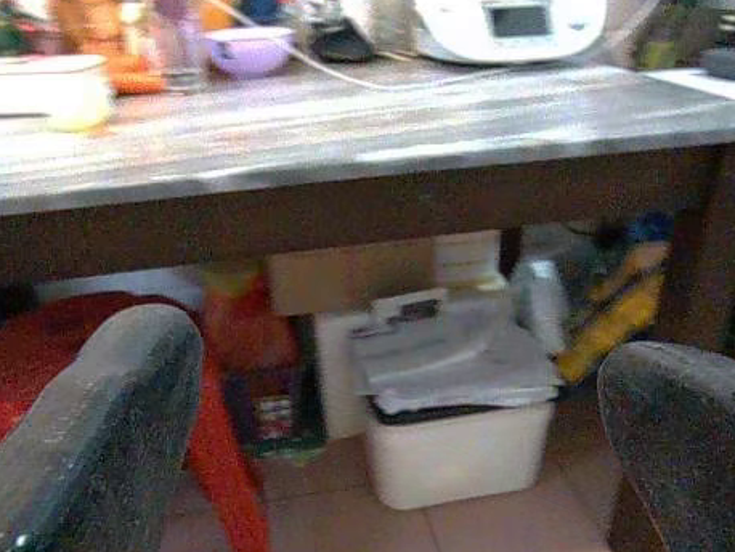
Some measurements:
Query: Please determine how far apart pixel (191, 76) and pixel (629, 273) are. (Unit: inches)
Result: 29.6 inches
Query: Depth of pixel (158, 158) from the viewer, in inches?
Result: 25.5 inches
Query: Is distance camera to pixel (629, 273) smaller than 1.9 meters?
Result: yes
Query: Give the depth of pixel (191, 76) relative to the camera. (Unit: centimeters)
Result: 92.9 centimeters
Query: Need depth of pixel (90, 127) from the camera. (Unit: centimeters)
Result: 77.1 centimeters
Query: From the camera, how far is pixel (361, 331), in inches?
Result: 47.3 inches
